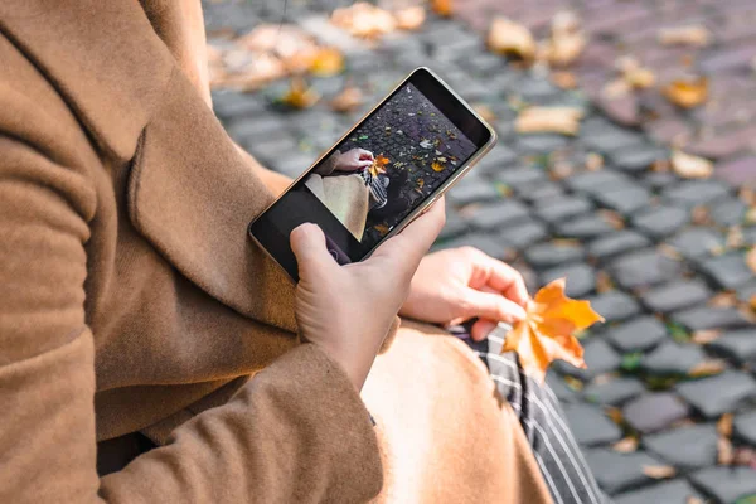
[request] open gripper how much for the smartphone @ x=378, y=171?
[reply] 2.4in.
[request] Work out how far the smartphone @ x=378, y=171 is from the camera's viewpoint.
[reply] 32.2in.
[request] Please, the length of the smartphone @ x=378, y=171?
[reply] 5.5in.
